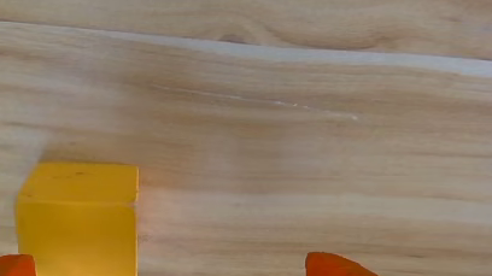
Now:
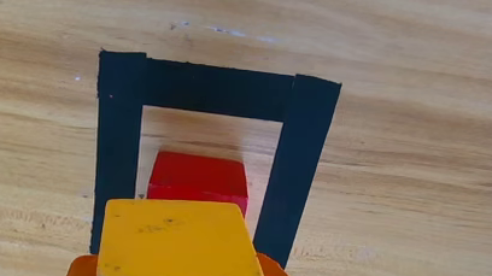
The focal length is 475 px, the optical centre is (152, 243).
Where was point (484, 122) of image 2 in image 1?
hidden
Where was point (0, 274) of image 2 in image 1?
out of view
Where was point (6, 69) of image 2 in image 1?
out of view
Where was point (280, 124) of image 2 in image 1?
out of view
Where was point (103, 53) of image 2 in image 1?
out of view
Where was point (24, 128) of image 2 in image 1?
out of view
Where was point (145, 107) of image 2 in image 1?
out of view
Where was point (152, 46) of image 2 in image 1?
out of view
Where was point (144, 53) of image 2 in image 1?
out of view
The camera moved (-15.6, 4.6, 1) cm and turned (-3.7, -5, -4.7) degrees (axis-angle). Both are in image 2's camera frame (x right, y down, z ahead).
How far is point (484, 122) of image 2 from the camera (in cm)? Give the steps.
Match in image 1: hidden, so can't triangulate
Depth by eye ~ 19.8 cm
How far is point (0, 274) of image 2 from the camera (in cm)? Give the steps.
Match in image 1: out of view, so can't triangulate
Depth by eye ~ 26.6 cm
